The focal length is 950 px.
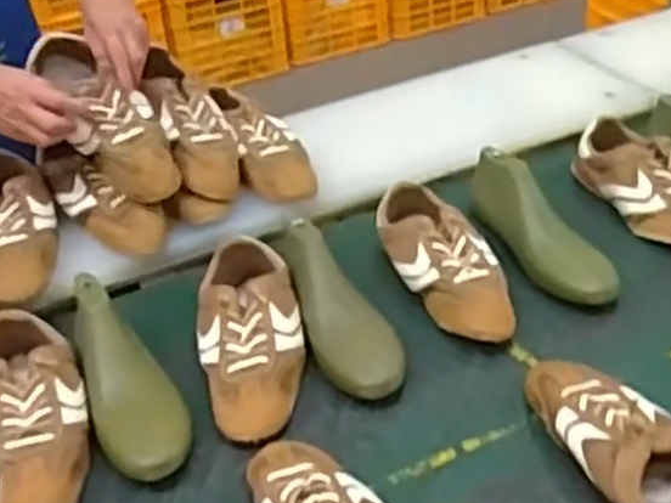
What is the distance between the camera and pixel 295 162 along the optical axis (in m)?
1.220

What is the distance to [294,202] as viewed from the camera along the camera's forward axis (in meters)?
1.211

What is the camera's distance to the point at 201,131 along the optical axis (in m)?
1.222

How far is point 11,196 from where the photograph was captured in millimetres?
1166

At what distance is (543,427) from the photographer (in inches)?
35.65

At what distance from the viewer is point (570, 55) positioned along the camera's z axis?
5.105ft

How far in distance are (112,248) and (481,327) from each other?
457 millimetres

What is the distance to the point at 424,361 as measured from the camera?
40.57 inches

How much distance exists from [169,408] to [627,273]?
0.561m

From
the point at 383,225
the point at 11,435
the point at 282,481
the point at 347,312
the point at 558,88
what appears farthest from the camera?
the point at 558,88

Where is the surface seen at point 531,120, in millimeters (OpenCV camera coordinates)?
(283, -188, 1367)

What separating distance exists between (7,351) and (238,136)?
41.2 cm

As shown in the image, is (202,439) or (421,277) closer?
(202,439)

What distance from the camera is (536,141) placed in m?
1.288

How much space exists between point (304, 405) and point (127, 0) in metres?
0.574

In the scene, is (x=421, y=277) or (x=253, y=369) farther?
(x=421, y=277)

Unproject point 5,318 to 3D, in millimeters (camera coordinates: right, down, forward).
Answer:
(-350, 72, 1019)

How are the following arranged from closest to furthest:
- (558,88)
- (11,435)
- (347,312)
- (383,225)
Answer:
1. (11,435)
2. (347,312)
3. (383,225)
4. (558,88)

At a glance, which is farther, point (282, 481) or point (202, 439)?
point (202, 439)

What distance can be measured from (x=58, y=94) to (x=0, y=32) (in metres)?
0.233

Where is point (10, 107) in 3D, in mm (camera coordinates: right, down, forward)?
(-383, -169, 1137)

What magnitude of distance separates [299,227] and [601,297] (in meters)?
0.347

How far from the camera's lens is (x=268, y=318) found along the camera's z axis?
101.8 cm
